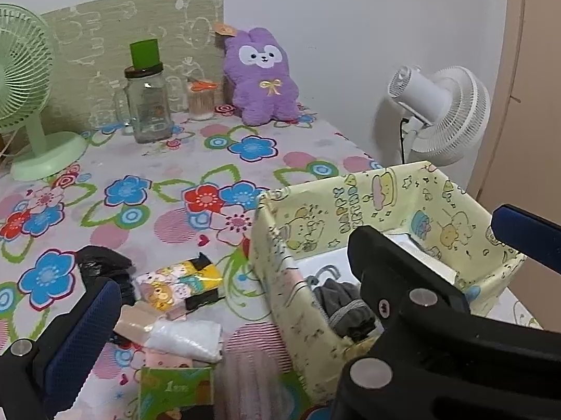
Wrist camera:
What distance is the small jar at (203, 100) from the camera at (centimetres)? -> 62.5 centimetres.
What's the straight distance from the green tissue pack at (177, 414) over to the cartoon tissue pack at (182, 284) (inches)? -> 4.7 inches.
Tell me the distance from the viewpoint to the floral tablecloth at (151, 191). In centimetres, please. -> 44.6 centimetres.
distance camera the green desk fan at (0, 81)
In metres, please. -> 0.348 metres.
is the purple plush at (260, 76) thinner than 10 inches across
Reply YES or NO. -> YES.
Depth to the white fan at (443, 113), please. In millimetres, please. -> 690 millimetres.
